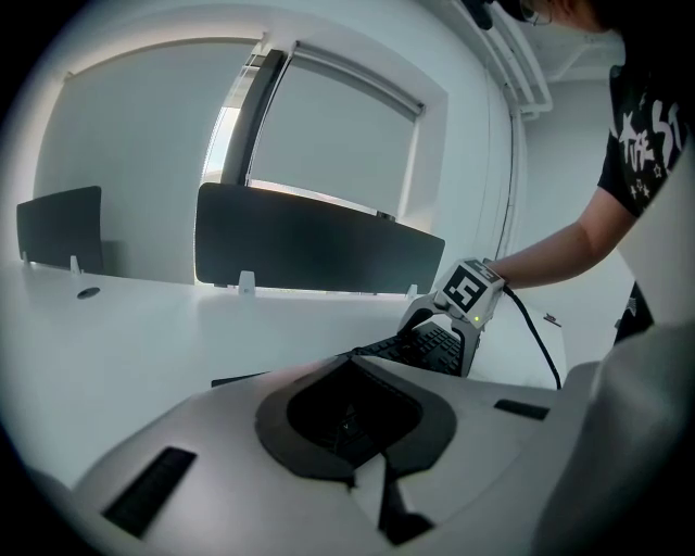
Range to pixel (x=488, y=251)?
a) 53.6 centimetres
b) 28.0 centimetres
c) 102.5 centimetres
c
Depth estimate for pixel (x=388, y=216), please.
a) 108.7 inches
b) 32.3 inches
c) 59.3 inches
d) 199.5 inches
b
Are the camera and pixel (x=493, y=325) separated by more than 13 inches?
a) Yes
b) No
a
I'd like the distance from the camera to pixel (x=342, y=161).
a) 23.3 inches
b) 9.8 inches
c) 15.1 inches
a
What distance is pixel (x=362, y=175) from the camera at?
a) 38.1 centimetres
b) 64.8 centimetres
b
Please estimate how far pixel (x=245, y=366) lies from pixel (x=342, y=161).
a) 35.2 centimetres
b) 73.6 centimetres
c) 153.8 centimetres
b
